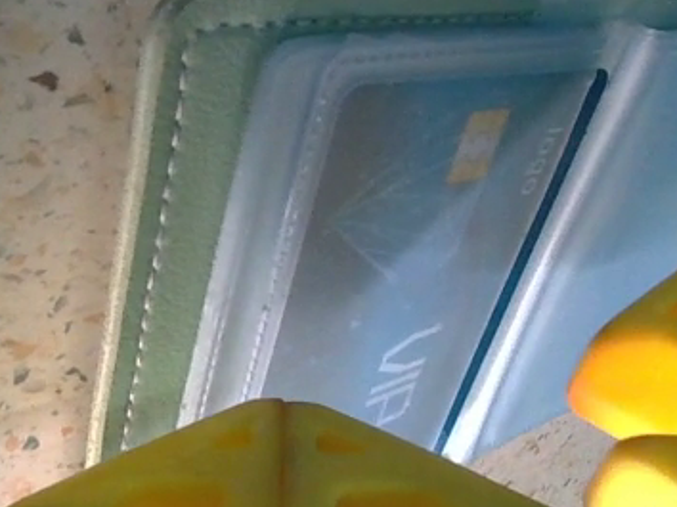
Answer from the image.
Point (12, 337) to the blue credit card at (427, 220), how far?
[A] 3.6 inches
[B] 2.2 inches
B
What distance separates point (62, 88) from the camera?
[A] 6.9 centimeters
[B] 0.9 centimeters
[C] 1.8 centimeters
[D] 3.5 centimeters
A
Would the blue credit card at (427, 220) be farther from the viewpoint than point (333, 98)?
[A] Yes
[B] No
A
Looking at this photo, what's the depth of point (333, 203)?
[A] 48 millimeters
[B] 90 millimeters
B
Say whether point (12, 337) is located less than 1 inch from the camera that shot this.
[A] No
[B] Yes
A
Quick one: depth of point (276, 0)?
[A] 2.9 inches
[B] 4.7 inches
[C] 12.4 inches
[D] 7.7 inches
A
